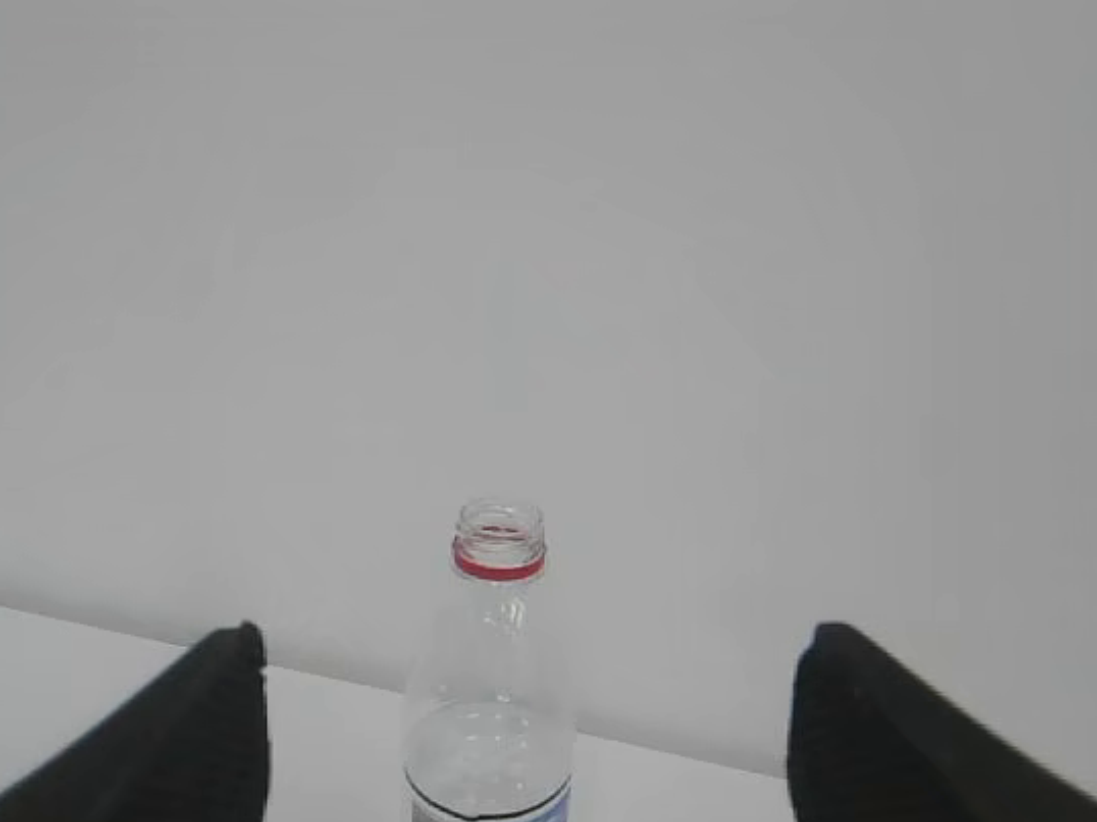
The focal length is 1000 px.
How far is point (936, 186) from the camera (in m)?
0.45
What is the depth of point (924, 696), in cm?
9.7
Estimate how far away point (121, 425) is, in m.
0.62
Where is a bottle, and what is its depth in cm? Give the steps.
Location: (490, 704)
Edges: (404, 738), (571, 741)
Size in pixels = √((571 − 404)² + (741 − 738)²) = 167 px
Real size ≈ 6.1 cm
Distance = focal length × real size ÷ size in pixels = 1000 × 6.1 ÷ 167 = 36.5 cm
